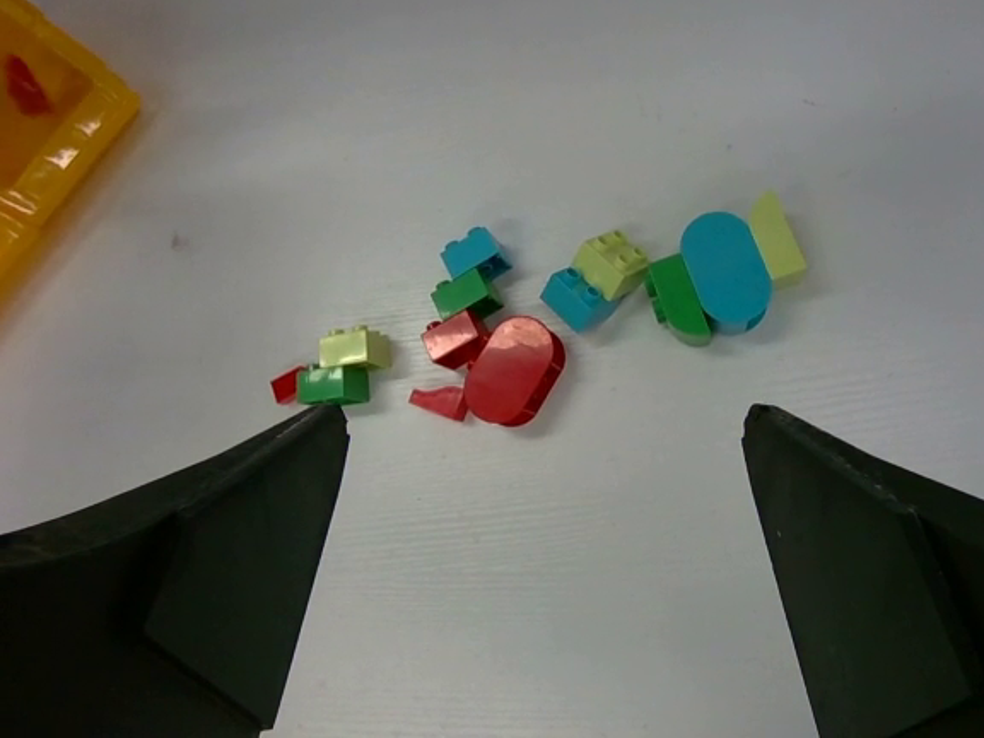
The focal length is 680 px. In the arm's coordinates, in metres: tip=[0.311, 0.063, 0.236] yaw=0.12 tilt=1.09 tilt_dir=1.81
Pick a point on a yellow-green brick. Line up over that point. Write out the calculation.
Yellow-green brick: at (610, 263)
Going straight down, the gripper lands at: (645, 455)
Error right in the image ≈ -0.012 m
Error up in the image ≈ 0.101 m
Image right, in the arm's axes = (cos(yaw), sin(yaw)) = (cos(0.12), sin(0.12)) = (0.993, 0.120)
Image up, in the arm's axes = (-sin(yaw), cos(yaw)) = (-0.120, 0.993)
Move = error right · image right + error up · image up = -0.012 · (0.993, 0.120) + 0.101 · (-0.120, 0.993) = (-0.024, 0.099) m
Goal = tip + move = (0.311, 0.063) + (-0.024, 0.099) = (0.287, 0.162) m
Length of the move = √((-0.024)² + 0.099²) = 0.102 m
Lined up already (within 0.02 m)? 0.102 ≥ 0.02, so no
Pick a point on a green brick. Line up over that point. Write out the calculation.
Green brick: at (333, 381)
Going straight down, the gripper lands at: (645, 455)
Error right in the image ≈ -0.177 m
Error up in the image ≈ 0.044 m
Image right, in the arm's axes = (cos(yaw), sin(yaw)) = (cos(0.12), sin(0.12)) = (0.993, 0.120)
Image up, in the arm's axes = (-sin(yaw), cos(yaw)) = (-0.120, 0.993)
Move = error right · image right + error up · image up = -0.177 · (0.993, 0.120) + 0.044 · (-0.120, 0.993) = (-0.181, 0.022) m
Goal = tip + move = (0.311, 0.063) + (-0.181, 0.022) = (0.130, 0.085) m
Length of the move = √((-0.181)² + 0.022²) = 0.182 m
Lined up already (within 0.02 m)? 0.182 ≥ 0.02, so no
